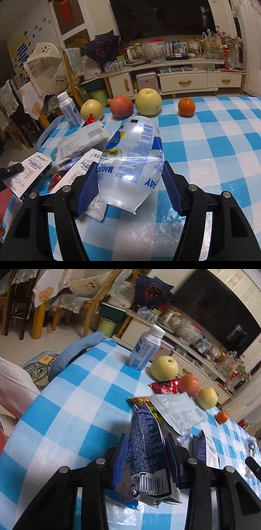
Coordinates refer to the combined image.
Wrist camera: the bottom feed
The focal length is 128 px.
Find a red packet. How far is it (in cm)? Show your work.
Pixel: (165, 386)
Edges: (149, 386), (177, 386)
Size in pixels = 177 - 149 = 28 px
True size ≈ 7.7 cm
Distance = focal length × true size / size in pixels = 128 × 7.7 / 28 = 35.2 cm
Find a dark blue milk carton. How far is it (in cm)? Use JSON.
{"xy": [147, 456], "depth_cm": 10.6}
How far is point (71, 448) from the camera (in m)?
0.15
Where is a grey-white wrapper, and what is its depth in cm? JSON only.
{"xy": [178, 412], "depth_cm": 23.4}
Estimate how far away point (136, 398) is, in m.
0.25
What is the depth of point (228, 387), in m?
1.59
